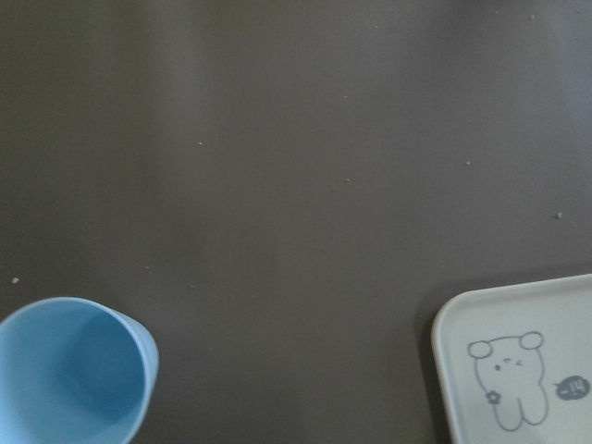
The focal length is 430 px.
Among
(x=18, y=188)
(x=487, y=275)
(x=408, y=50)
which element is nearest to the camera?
(x=18, y=188)

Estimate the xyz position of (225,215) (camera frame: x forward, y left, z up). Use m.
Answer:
(0.302, 0.050, 0.006)

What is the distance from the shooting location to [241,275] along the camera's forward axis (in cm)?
29.6

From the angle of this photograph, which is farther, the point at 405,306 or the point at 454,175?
the point at 454,175

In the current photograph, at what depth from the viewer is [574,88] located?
365mm

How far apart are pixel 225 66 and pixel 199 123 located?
1.97 inches

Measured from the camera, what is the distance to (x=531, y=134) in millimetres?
350

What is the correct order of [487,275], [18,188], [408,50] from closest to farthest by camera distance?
1. [18,188]
2. [487,275]
3. [408,50]

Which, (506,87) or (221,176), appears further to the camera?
(506,87)

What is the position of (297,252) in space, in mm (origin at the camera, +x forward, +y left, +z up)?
(304, -1, -19)

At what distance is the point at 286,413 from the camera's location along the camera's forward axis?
0.928 feet

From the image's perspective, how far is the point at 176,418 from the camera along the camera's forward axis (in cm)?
27.3

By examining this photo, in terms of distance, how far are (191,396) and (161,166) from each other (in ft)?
0.513

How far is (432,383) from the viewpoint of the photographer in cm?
30.0

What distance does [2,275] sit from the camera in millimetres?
275

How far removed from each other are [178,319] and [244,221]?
0.079m

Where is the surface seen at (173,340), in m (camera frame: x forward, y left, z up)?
(0.282, 0.080, -0.076)

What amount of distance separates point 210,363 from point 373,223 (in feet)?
0.490

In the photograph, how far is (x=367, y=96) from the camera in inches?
13.21

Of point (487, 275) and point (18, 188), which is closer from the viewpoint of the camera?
point (18, 188)

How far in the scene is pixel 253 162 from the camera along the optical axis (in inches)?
12.29

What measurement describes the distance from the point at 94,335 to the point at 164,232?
7.8 cm

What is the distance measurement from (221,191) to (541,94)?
0.277 metres
